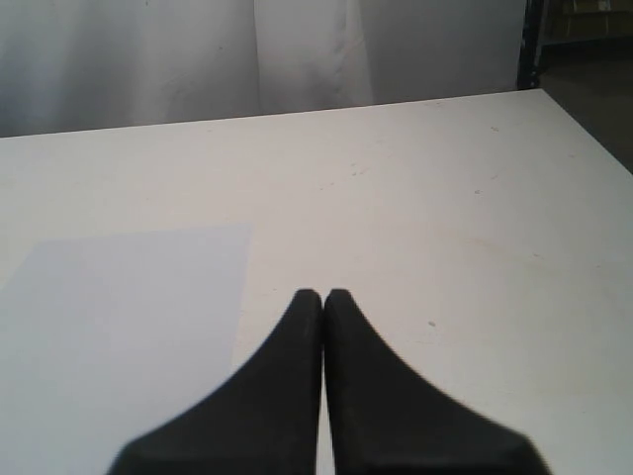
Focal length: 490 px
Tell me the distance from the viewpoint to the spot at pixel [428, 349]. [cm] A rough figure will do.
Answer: 33 cm
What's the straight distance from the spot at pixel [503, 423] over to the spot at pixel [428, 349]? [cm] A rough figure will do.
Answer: 6 cm
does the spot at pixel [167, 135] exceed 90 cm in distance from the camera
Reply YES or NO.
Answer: NO
